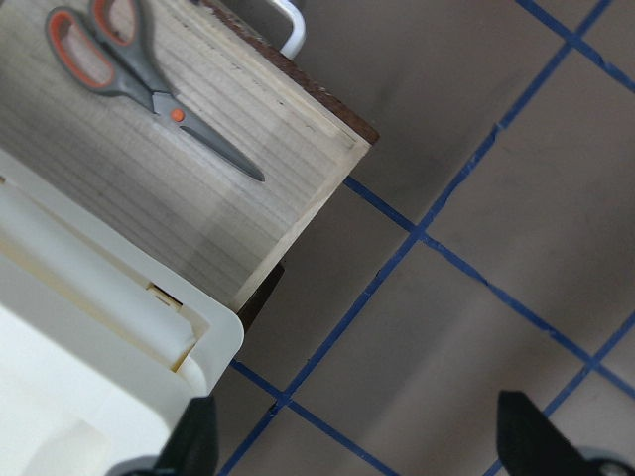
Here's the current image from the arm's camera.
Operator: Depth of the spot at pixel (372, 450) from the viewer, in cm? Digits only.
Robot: 52.2
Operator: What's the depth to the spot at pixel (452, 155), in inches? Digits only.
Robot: 18.4
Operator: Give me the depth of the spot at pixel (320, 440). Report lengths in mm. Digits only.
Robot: 524
